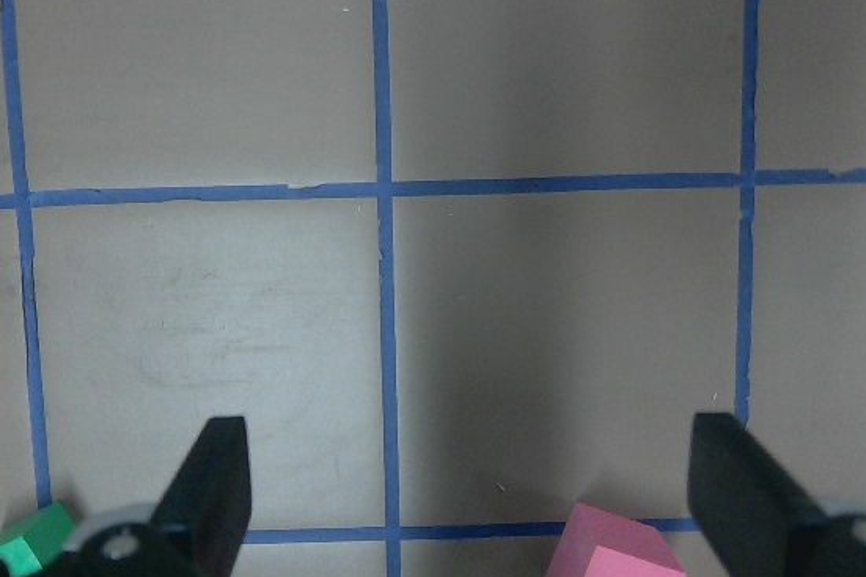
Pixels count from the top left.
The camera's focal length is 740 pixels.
Estimate the straight-line distance from the gripper tips to the green cube.
Roughly 41.0 cm.

